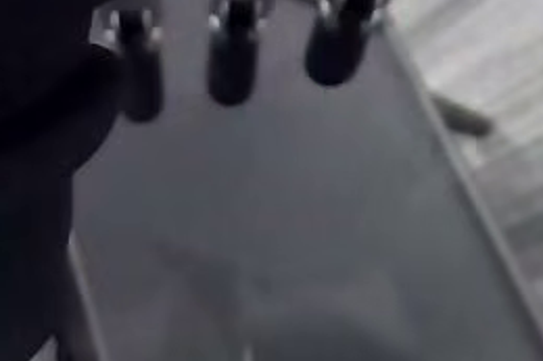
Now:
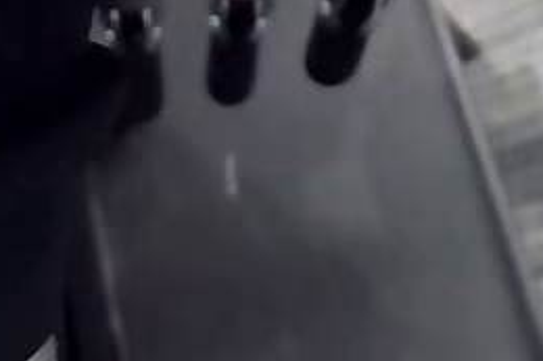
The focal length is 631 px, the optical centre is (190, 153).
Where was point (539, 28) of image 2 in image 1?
out of view
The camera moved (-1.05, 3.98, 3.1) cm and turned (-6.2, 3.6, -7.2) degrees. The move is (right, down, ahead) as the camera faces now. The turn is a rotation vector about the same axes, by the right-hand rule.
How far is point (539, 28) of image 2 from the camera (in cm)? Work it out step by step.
Match in image 1: out of view, so can't triangulate
Depth by eye ≈ 60.1 cm
